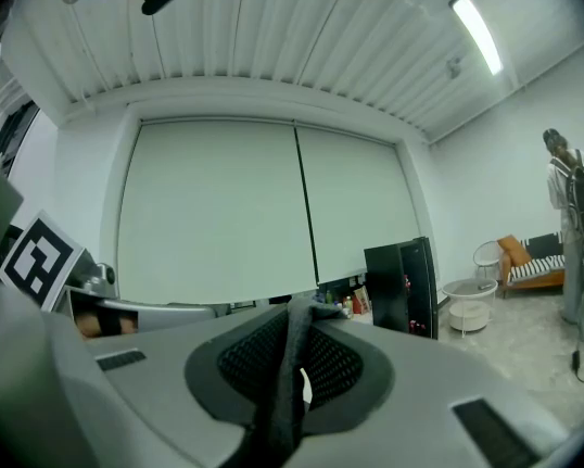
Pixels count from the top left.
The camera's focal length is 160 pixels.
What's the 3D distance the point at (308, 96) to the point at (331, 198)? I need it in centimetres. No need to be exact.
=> 120
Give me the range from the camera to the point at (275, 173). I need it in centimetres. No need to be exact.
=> 151
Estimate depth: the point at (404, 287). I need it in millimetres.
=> 998
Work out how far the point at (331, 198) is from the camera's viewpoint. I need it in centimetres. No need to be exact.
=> 164
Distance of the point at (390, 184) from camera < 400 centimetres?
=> Yes.
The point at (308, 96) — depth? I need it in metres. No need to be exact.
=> 1.49
